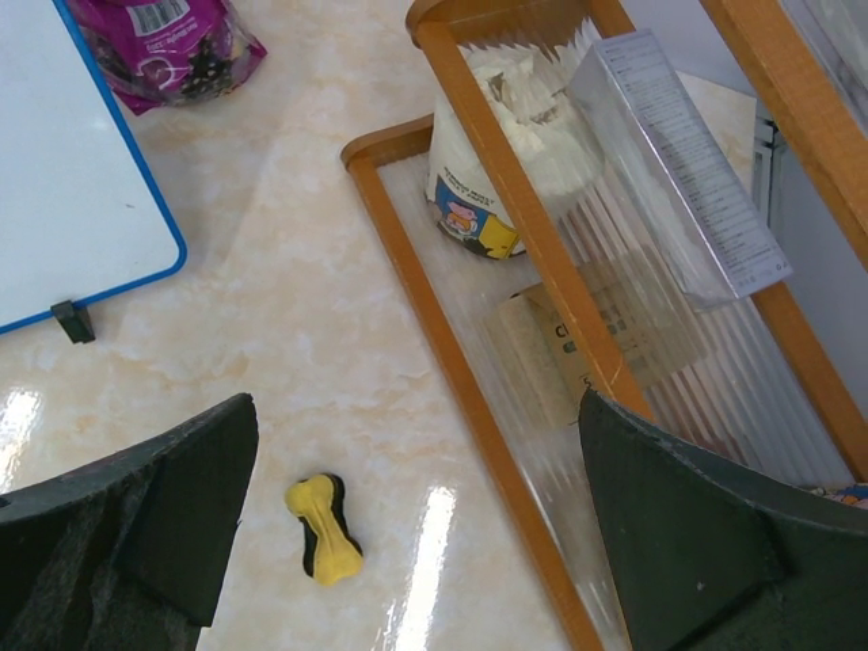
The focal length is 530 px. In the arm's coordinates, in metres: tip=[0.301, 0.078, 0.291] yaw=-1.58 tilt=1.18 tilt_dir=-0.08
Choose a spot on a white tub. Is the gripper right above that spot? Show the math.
White tub: at (461, 170)
Spot straight below the gripper: (362, 459)
Offset right in the picture ≈ 0.049 m
Offset up in the picture ≈ 0.179 m
Picture right, in the arm's axes = (cos(yaw), sin(yaw)) = (cos(-1.58), sin(-1.58)) = (-0.009, -1.000)
Picture up, in the arm's axes = (-sin(yaw), cos(yaw)) = (1.000, -0.009)
Move = offset right · picture right + offset up · picture up = 0.049 · (-0.009, -1.000) + 0.179 · (1.000, -0.009) = (0.179, -0.051) m
Target = tip + move = (0.301, 0.078) + (0.179, -0.051) = (0.480, 0.027) m
Length of the move = √(0.179² + (-0.051)²) = 0.186 m
Lined up (within 0.02 m)? 0.186 ≥ 0.02, so no
